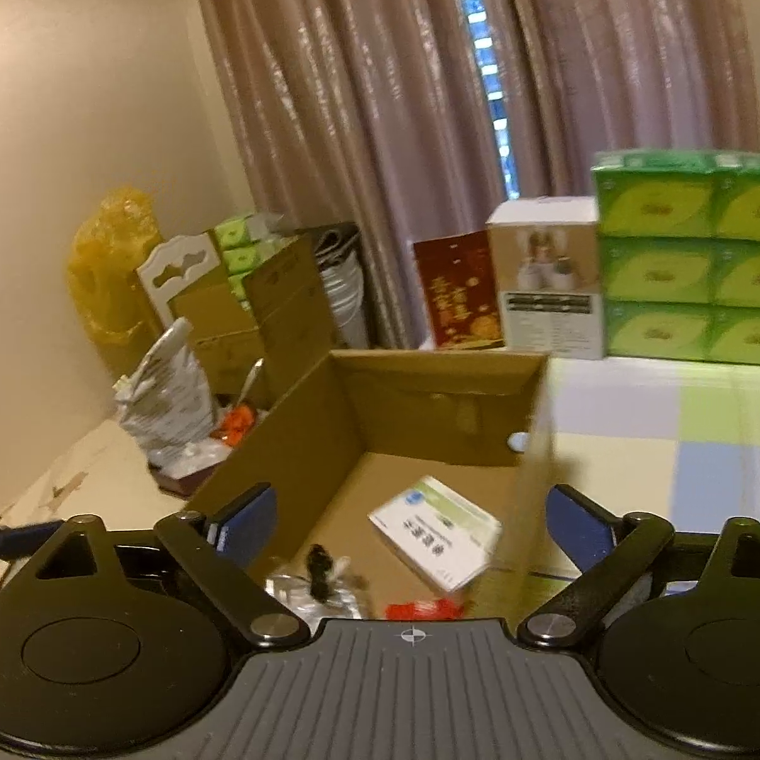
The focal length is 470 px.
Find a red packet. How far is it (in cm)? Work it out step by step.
Pixel: (453, 266)
Edge pixels: (425, 300), (495, 287)
Apparent size = √((495 - 425)² + (300 - 287)²) = 71 px
Actual size ≈ 8.9 cm
Distance from the camera = focal length · actual size / apparent size = 470 · 8.9 / 71 = 58.9 cm
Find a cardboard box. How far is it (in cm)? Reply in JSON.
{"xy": [369, 423], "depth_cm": 46.9}
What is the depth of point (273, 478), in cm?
37.1
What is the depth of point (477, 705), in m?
0.043
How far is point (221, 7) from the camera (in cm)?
131.7
